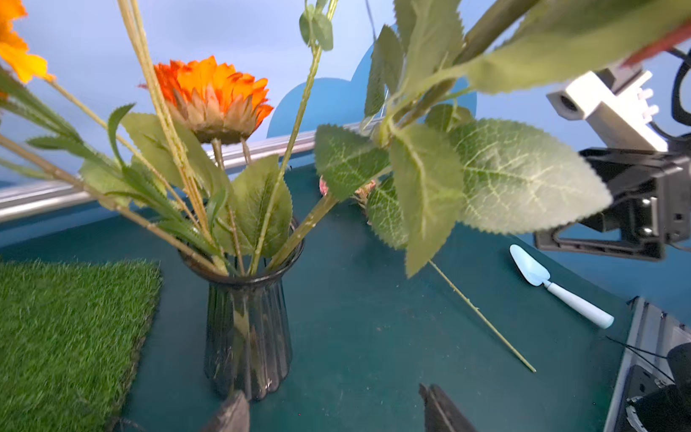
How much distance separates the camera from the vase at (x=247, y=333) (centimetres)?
The depth is 24.5 cm.
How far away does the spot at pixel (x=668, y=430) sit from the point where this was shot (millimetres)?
It's 348 mm away.
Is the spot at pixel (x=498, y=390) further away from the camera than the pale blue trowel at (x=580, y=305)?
No.
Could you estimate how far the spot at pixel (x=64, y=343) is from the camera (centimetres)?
Looks like 30.8 cm.
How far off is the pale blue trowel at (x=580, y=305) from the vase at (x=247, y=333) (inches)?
Estimated: 22.8 in.
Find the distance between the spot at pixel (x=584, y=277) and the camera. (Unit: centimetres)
Maybe 62.9 cm.
